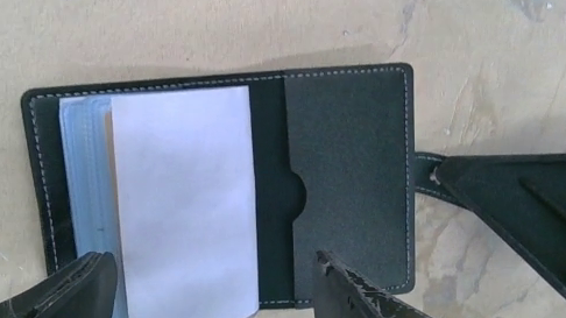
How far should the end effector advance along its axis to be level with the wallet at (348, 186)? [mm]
Estimated 60 mm.

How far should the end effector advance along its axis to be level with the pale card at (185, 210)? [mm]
Estimated 34 mm.

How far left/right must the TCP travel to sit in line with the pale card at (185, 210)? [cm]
Estimate: 1.1 cm to the left.

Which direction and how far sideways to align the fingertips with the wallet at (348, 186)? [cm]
About 5.5 cm to the right, I think.

